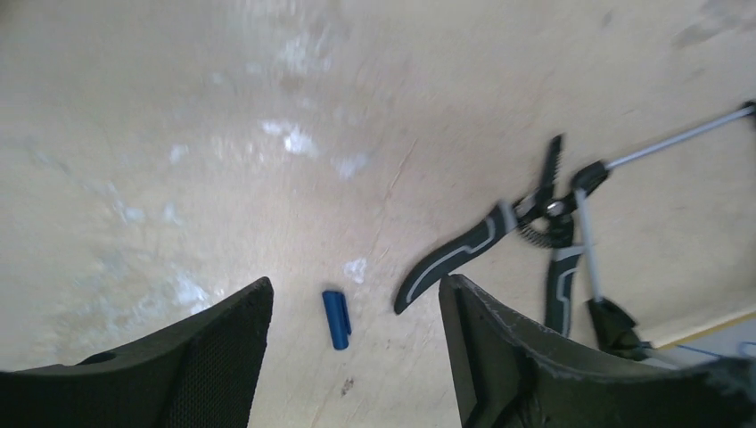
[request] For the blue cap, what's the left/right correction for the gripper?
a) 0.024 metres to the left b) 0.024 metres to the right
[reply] a
